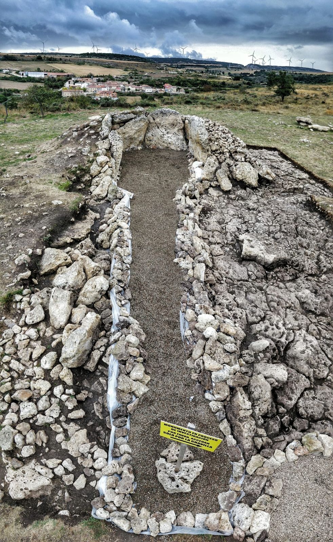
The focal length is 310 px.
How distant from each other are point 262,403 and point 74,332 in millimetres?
4289

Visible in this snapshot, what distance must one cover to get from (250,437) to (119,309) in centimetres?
399

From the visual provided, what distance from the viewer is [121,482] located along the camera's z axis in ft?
17.6

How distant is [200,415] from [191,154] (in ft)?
41.1

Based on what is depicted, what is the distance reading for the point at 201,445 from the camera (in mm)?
4766

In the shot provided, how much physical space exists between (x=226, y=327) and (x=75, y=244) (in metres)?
5.50

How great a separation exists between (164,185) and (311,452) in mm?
10387

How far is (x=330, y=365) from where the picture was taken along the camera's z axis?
7523mm

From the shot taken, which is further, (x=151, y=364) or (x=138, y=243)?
(x=138, y=243)

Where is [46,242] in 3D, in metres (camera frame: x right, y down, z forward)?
(-3.67, -0.88, 9.48)

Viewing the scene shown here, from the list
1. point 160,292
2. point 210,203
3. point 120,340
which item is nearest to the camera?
point 120,340

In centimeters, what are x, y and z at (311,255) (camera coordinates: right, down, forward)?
(484, -50, 1039)

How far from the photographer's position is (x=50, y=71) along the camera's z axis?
240 feet

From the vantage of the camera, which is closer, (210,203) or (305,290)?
(305,290)

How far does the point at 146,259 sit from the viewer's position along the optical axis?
30.7ft

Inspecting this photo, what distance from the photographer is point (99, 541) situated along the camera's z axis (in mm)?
4871

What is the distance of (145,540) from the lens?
16.1 ft

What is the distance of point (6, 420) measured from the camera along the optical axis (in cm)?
602

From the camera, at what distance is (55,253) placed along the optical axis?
8.91m

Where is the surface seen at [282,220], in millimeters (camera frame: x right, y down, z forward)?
(4359, -1885, 11625)

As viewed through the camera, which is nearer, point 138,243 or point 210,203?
point 138,243

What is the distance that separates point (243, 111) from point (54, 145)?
1769 centimetres

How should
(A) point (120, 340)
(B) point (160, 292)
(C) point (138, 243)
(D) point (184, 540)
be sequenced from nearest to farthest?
(D) point (184, 540) < (A) point (120, 340) < (B) point (160, 292) < (C) point (138, 243)
